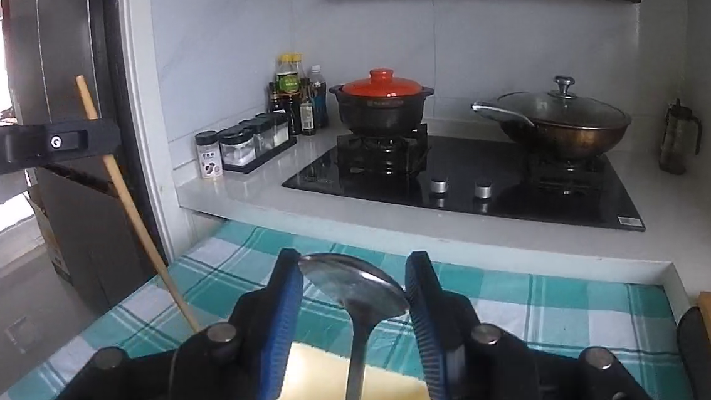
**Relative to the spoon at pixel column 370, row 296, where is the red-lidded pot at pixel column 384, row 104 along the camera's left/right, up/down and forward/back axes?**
6.6 cm right, 16.2 cm up, 73.2 cm forward

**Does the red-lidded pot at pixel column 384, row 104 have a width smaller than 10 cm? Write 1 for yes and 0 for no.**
0

